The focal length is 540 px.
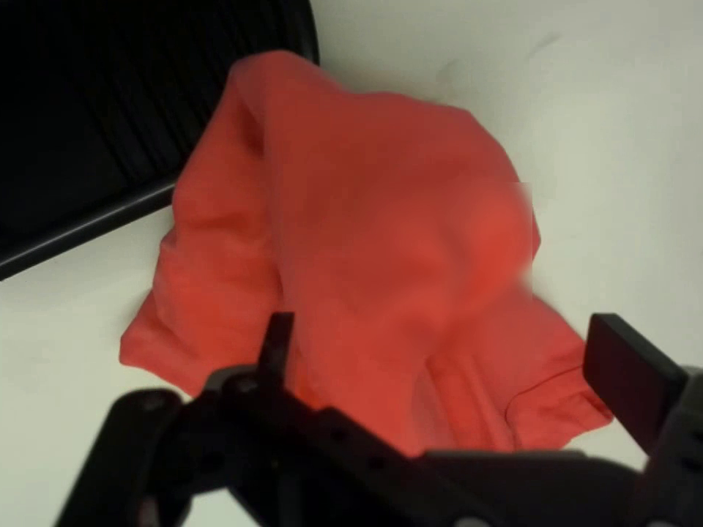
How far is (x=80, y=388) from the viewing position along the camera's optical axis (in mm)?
343

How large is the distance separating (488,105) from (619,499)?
9.22 inches

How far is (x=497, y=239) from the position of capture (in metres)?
0.248

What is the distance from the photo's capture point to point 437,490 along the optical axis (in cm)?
7.7

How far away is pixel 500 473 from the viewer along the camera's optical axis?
92 mm

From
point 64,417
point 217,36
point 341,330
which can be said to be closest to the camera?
point 341,330

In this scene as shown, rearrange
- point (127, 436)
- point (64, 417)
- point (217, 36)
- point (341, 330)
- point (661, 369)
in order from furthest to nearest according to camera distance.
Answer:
point (64, 417)
point (217, 36)
point (341, 330)
point (661, 369)
point (127, 436)

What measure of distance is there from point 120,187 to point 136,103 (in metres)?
0.048

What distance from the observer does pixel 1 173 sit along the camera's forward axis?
0.299 meters

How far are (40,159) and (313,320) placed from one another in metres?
0.188

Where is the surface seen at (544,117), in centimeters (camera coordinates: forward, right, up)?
(28.6, 10.1, 7.7)

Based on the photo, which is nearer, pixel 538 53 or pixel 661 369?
pixel 661 369

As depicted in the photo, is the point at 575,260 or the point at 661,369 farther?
the point at 575,260

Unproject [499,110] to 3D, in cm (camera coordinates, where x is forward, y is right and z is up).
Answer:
(28.6, 7.7, 8.1)

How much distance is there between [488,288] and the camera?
0.257 m

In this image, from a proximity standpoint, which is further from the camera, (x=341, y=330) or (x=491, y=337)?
(x=491, y=337)

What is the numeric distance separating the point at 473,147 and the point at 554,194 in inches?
3.41

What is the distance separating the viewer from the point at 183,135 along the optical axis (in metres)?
0.290

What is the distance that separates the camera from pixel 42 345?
334 millimetres

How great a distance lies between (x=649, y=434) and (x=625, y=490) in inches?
2.05

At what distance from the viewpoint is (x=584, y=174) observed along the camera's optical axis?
0.295 meters

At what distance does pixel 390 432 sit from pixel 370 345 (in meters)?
0.048

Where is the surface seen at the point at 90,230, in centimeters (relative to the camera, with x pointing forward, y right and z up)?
(28.1, -13.9, 1.8)
